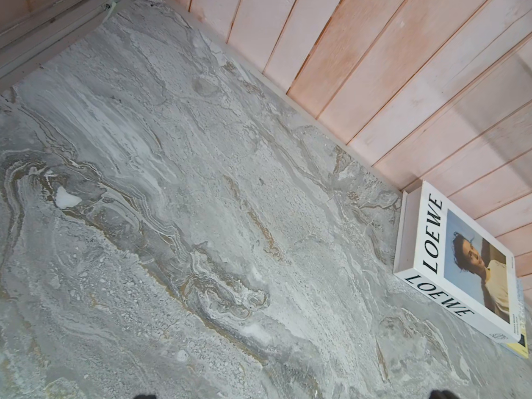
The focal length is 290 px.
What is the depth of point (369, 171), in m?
0.500
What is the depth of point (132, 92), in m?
0.335
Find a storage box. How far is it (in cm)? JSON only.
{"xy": [453, 262], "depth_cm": 46.5}
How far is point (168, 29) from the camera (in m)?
0.389
